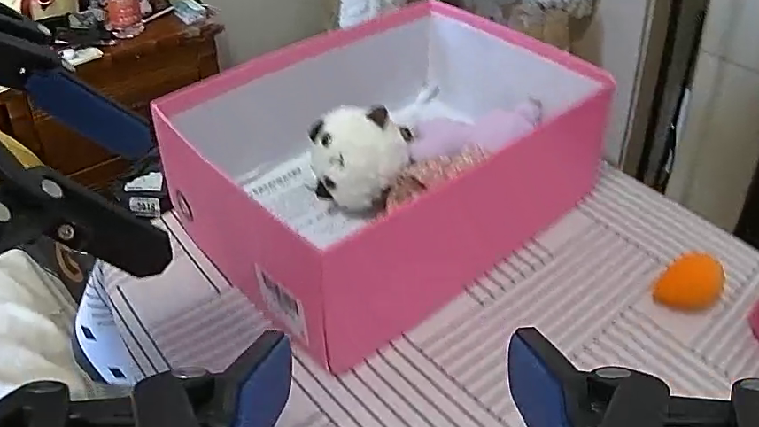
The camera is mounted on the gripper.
the white-and-black plush panda at column 358, row 148 width estimate = 73mm.
closer one (the lilac plush toy at column 431, row 136, the pink cardboard box at column 338, row 280) = The pink cardboard box.
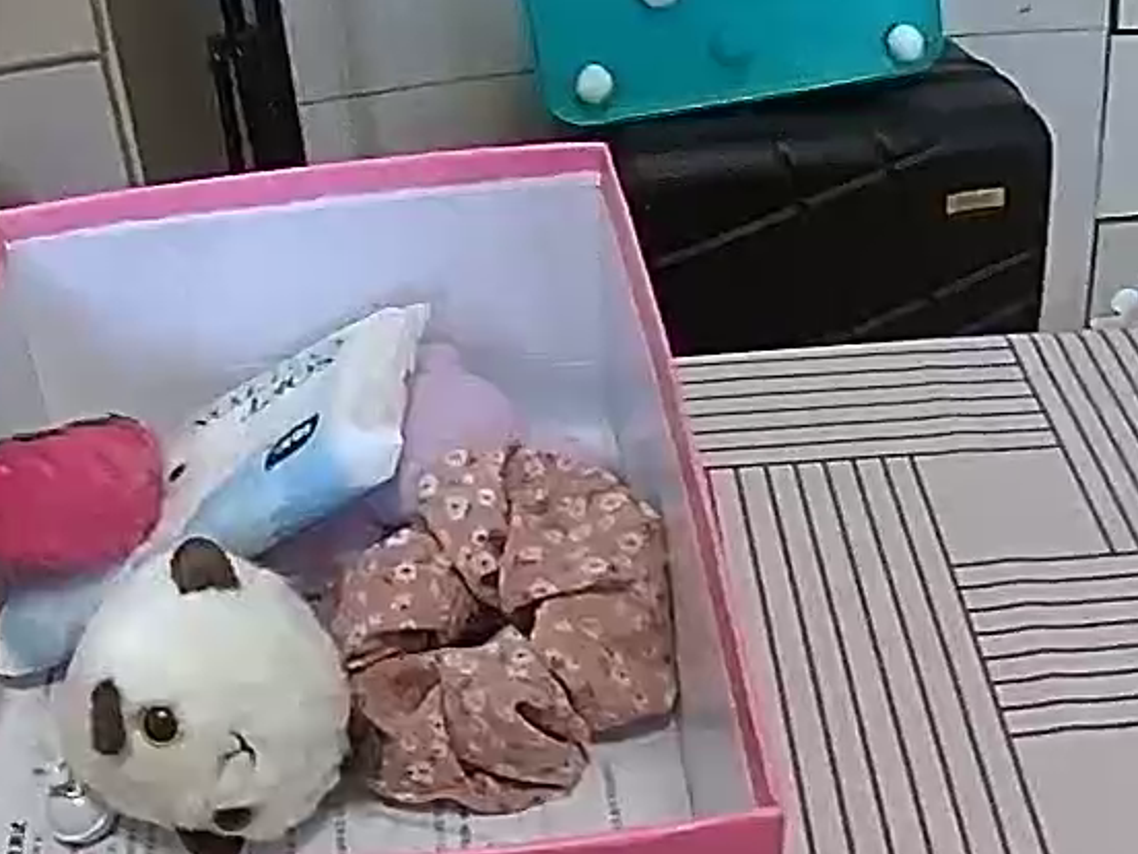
the round white plush toy at column 207, row 696 width estimate = 72mm.
